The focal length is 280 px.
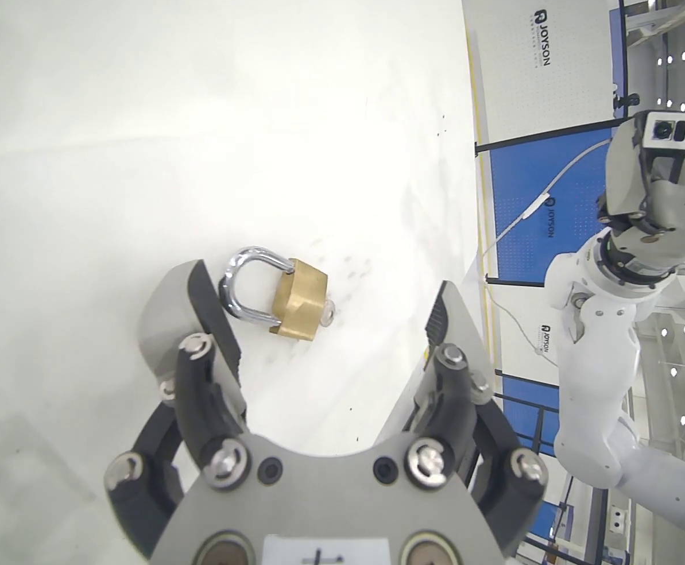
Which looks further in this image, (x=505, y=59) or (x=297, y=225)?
(x=505, y=59)

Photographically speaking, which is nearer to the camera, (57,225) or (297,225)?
(57,225)

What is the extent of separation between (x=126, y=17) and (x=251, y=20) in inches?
2.55

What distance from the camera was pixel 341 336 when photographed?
0.728ft

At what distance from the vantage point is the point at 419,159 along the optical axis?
0.310 m

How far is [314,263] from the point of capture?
18.8cm

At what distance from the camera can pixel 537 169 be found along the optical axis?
2469mm

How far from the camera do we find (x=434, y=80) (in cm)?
32.3

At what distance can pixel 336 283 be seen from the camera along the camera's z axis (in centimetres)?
20.9

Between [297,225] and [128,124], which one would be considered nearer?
[128,124]

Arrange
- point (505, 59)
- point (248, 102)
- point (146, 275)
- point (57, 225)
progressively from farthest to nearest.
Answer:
point (505, 59), point (248, 102), point (146, 275), point (57, 225)

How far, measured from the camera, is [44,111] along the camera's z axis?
79 millimetres

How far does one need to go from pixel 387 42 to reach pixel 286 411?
12.44 inches

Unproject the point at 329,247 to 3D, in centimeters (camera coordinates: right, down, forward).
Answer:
(-0.9, -2.5, 19.9)

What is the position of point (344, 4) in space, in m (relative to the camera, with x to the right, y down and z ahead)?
(0.001, -0.203, 0.188)

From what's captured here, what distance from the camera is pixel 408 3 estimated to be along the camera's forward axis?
0.854 ft

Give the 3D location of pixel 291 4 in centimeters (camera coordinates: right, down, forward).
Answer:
(-3.0, -16.6, 15.3)

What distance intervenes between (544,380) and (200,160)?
4742mm

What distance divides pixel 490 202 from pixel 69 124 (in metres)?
3.340

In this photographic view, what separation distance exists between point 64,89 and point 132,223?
0.163 feet

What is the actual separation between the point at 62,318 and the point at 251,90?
0.443 ft

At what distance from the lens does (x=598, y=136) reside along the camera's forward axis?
208.2 cm

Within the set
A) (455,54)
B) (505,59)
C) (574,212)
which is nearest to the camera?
(455,54)
